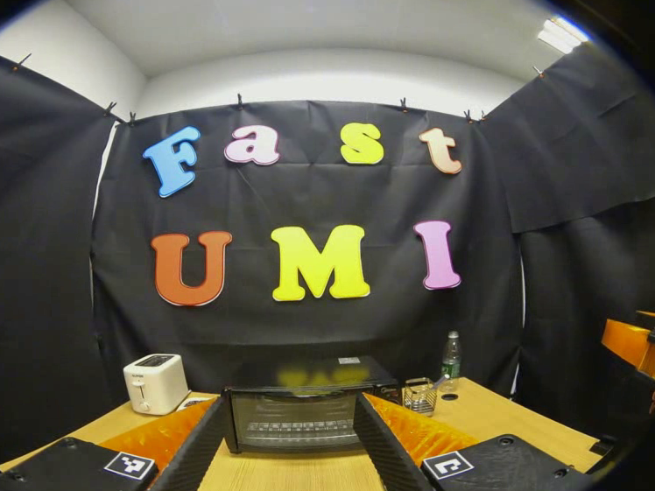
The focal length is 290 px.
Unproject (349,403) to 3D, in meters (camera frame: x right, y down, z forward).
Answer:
(0.046, 0.301, 0.406)

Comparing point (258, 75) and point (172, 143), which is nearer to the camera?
point (172, 143)

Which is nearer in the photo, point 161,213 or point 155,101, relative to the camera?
point 161,213

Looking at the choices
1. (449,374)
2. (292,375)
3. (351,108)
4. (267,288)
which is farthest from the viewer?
(351,108)

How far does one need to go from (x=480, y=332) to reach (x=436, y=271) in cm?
32.6

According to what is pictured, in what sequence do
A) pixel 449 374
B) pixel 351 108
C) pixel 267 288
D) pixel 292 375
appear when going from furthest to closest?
pixel 351 108, pixel 267 288, pixel 449 374, pixel 292 375

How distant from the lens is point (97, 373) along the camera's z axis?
0.649 meters

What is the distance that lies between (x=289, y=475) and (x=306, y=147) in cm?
115.1

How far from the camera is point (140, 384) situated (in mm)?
477

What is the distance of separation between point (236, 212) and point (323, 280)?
409 mm

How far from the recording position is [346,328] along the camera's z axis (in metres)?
0.880

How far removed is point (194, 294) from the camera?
2.802 feet

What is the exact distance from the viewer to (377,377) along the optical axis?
0.454 meters

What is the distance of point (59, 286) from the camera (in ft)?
1.964

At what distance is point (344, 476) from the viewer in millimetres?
317

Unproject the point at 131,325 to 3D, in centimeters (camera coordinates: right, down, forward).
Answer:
(-68.5, 30.2, 77.0)

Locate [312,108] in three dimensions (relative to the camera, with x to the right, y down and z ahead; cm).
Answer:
(-4.8, -69.2, 110.8)

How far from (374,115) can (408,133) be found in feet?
0.570

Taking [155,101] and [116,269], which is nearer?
[116,269]

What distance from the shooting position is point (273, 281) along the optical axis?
896mm

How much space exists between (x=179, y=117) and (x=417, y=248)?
1.180m

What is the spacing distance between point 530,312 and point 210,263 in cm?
123.2

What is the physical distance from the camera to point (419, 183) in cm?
102.9
